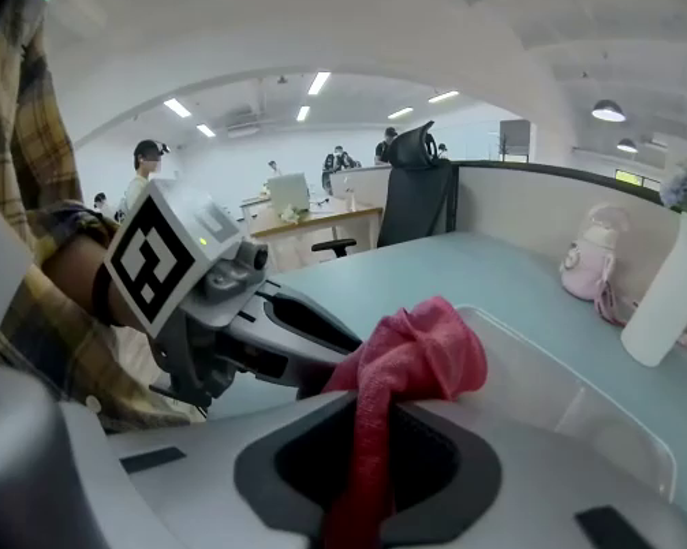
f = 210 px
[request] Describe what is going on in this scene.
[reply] Grippers are handling a piece of fabric over a pale blue-green desk, next to a clear plastic container. A pink plush toy and a white vase stand on the right side of the desk. Behind it is a bright office with a black chair, a wooden table and several people.
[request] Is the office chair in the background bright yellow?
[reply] No, it is black.
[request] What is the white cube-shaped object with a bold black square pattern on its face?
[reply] It is a marker cube with a printed black-and-white tracking pattern, mounted on a gripper.
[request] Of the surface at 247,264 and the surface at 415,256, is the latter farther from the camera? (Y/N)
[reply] Y
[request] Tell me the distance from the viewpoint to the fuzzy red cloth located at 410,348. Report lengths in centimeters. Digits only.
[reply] 9.8
